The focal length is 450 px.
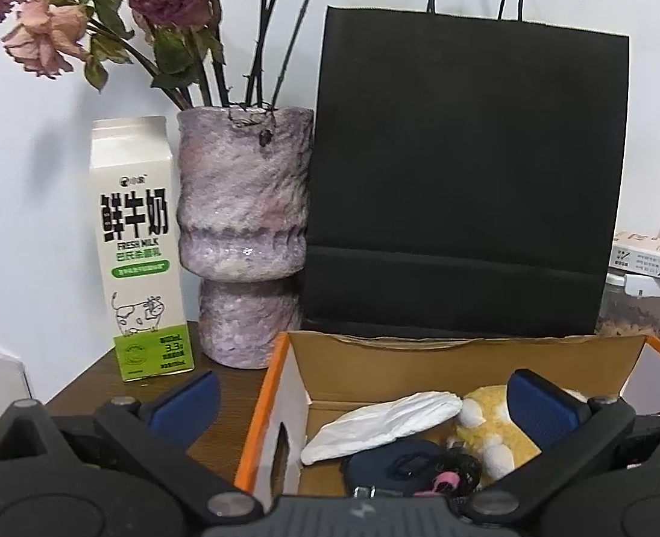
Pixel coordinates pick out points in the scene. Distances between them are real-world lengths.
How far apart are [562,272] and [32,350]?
0.785 metres

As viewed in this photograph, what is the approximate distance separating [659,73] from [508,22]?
8.95 inches

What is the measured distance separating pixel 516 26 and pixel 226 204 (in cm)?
27.3

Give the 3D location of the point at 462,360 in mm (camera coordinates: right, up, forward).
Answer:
(105, -74, 343)

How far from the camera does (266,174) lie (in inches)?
14.06

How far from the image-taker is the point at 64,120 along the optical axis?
0.510 metres

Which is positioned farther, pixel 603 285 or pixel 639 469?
pixel 603 285

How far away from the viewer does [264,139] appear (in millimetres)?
339

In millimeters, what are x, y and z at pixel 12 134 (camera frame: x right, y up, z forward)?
(-485, 198, 535)

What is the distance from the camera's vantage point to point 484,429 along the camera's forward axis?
0.259 metres

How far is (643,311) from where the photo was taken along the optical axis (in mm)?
342

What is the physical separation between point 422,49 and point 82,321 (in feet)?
1.903

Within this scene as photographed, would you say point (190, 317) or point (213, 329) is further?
point (190, 317)

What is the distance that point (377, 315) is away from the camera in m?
0.375

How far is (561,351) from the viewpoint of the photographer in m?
0.336

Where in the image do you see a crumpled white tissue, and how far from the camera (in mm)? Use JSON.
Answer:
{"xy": [385, 425], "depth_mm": 286}

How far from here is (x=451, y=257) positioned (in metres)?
0.352

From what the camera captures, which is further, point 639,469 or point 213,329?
point 213,329
